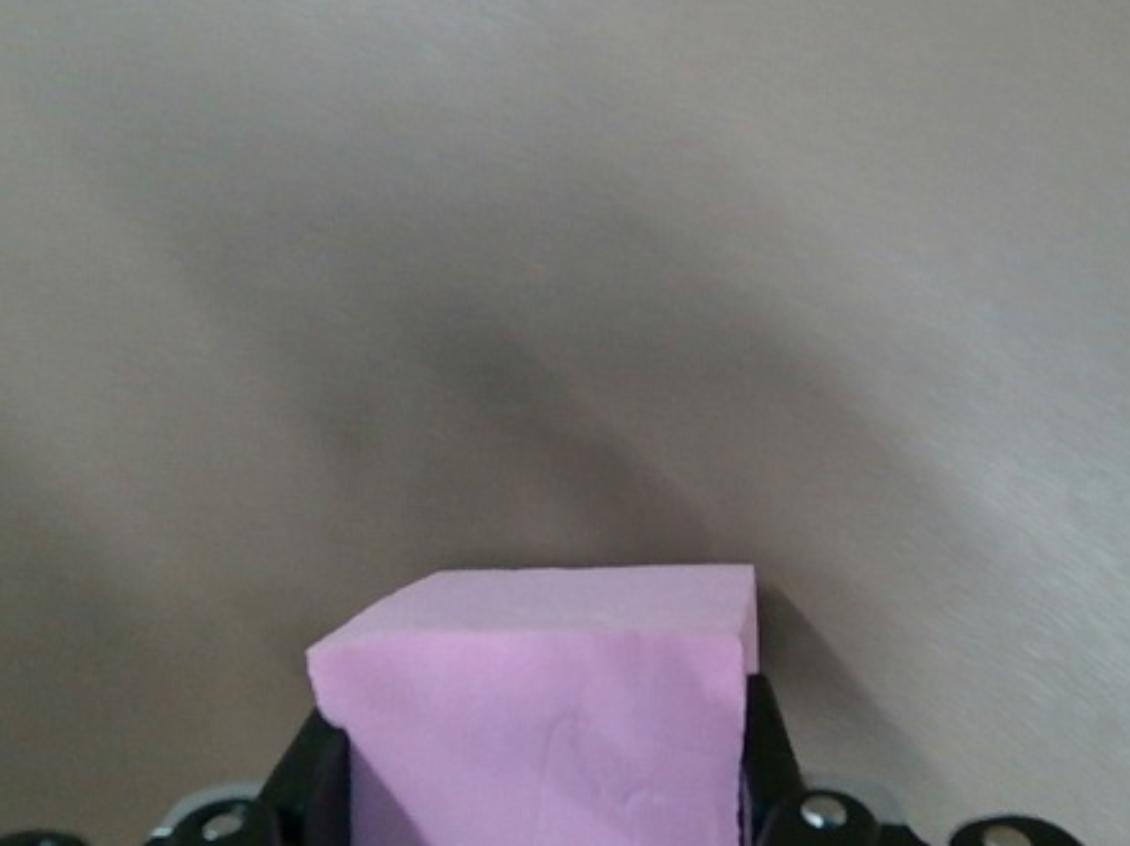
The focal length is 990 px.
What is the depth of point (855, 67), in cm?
19.5
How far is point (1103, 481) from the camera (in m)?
0.182
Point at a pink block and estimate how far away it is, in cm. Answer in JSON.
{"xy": [540, 716], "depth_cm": 13.0}
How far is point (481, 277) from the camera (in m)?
0.207
